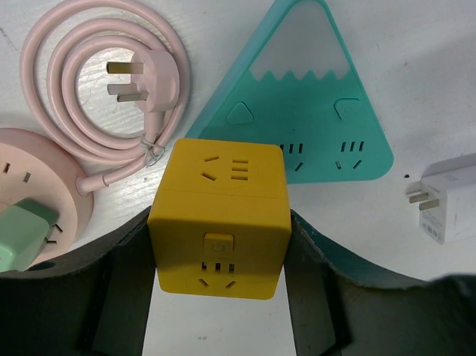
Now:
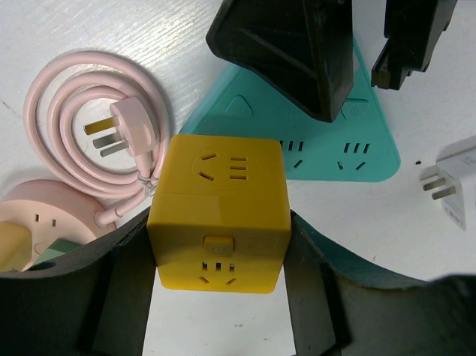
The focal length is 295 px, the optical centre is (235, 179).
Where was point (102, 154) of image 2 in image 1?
[118, 99]
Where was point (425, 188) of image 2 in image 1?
[410, 200]
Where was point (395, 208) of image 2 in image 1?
[380, 219]
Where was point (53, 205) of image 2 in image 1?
[36, 157]
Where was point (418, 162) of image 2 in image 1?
[407, 175]
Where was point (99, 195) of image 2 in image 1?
[87, 159]
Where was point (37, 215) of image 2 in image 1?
[7, 164]
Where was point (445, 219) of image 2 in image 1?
[420, 236]
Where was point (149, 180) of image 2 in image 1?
[153, 147]
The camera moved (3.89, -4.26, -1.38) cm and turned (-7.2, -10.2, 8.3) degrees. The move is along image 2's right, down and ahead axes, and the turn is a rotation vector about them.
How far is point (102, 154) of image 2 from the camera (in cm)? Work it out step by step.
In image 1: (118, 99)
Lens distortion: small
Without the rotation = (118, 99) rotated by (7.2, 10.2, -8.3) degrees = (159, 77)
Shift in y = 77 - 154 = -77 px
Pixels from centre = 77 - 179 = -102 px
Depth = (focal length * move down - pixels from centre * move ahead) / shift = (295 * (-4.26) - (-102) * (-1.38)) / (-77) = (-1256.7 - 140.76) / (-77) = -1397.46 / (-77) = 18.1 cm
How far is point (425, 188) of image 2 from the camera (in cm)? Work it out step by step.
In image 1: (410, 200)
Lens distortion: small
Without the rotation = (410, 200) rotated by (7.2, 10.2, -8.3) degrees = (490, 130)
Shift in x = 490 - 425 = 65 px
Pixels from centre = 490 - 235 = 255 px
Depth = (focal length * move right - pixels from centre * move ahead) / shift = (295 * 3.89 - 255 * (-1.38)) / 65 = (1147.55 - (-351.9)) / 65 = 1499.45 / 65 = 23.1 cm
